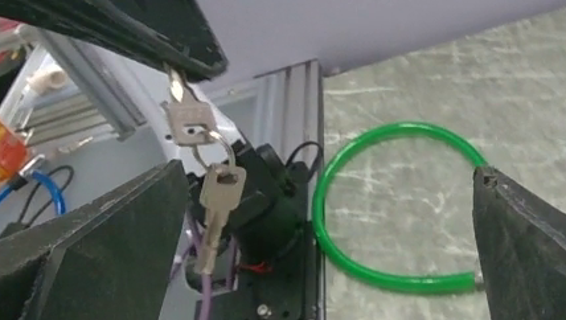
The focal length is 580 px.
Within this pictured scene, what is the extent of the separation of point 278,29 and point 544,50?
0.340m

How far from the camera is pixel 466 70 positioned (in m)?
0.673

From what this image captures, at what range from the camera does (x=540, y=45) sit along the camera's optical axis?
2.128 ft

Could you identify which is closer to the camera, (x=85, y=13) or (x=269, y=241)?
(x=85, y=13)

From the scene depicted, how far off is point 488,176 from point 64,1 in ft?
0.464

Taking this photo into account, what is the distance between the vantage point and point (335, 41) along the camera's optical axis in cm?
76.8

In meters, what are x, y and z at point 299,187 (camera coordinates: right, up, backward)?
(0.020, -0.029, -0.636)

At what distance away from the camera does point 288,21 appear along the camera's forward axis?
2.464 ft

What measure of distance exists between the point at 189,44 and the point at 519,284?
0.474 ft

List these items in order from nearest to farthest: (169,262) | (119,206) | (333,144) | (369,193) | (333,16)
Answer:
(119,206) < (169,262) < (369,193) < (333,144) < (333,16)

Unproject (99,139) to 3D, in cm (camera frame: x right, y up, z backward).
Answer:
(-26.8, 3.3, -88.4)

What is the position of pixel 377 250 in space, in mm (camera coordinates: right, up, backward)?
(93, -87, -558)

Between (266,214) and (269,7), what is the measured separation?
0.313 metres

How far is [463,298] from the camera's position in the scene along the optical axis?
0.489m

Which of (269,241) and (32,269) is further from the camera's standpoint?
(269,241)

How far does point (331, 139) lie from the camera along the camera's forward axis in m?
0.688

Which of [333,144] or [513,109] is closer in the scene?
[513,109]

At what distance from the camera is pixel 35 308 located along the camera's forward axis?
3.34 inches

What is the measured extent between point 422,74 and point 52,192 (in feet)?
1.694

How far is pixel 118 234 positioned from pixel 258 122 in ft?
2.148

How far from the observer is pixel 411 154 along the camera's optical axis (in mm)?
620

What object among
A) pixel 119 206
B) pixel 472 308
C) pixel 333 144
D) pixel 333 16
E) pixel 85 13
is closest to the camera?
pixel 119 206

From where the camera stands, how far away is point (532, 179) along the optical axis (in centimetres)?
53.6
